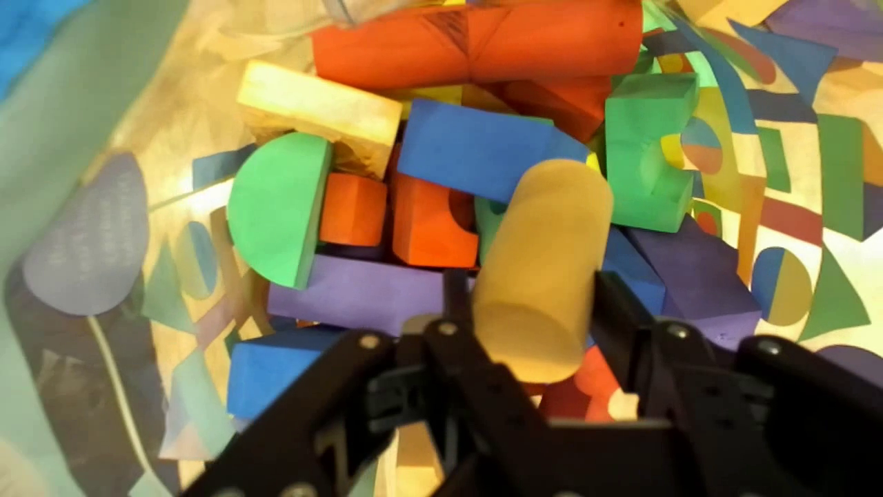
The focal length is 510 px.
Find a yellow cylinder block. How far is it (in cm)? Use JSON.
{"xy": [548, 242], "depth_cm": 16.7}
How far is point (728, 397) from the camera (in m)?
0.09
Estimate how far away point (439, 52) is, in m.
0.24
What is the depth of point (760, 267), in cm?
24.9
